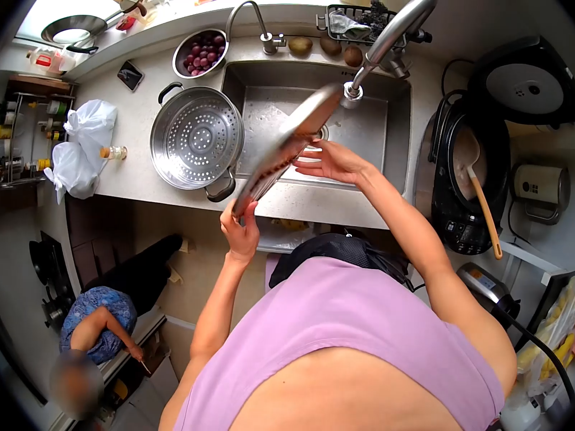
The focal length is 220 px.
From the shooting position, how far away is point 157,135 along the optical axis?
56.2cm

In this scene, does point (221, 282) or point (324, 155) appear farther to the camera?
point (324, 155)

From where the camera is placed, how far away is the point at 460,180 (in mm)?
428

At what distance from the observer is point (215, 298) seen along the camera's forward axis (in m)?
0.37

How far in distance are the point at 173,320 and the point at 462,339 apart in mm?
2167

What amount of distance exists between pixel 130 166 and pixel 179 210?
88.6 centimetres

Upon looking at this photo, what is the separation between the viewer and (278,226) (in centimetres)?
90.9

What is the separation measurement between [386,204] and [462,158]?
287mm

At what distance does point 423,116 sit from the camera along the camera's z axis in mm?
508

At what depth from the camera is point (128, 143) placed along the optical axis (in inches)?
23.43

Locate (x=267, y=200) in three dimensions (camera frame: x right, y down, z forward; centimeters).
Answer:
(-5.3, -4.0, 58.9)

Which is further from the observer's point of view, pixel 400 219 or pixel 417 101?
pixel 417 101

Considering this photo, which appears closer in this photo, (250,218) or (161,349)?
(250,218)

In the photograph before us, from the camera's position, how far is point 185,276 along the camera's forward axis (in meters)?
1.59

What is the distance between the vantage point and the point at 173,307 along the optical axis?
5.553 ft

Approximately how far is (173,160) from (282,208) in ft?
1.20

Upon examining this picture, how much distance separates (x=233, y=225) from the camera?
0.32 m

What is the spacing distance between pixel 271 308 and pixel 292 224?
592 mm

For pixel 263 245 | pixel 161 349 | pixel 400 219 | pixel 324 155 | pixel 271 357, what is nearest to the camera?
pixel 271 357

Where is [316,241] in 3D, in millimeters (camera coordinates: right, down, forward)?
(62, 56, 472)

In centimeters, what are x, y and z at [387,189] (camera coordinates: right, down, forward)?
(18.4, -4.6, 37.7)

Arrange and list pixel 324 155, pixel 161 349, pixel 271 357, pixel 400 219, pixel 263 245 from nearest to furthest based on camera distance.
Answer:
1. pixel 271 357
2. pixel 400 219
3. pixel 324 155
4. pixel 263 245
5. pixel 161 349

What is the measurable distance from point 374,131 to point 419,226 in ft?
1.71
